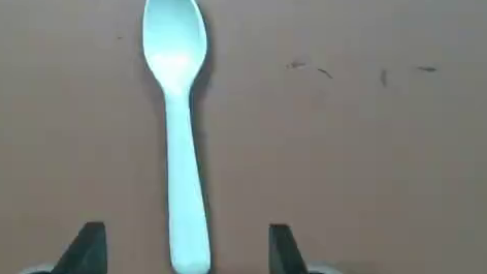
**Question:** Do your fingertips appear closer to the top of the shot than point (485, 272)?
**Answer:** yes

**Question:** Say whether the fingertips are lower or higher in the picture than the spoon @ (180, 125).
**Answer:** lower

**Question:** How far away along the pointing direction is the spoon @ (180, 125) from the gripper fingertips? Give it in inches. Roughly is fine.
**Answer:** 2 in

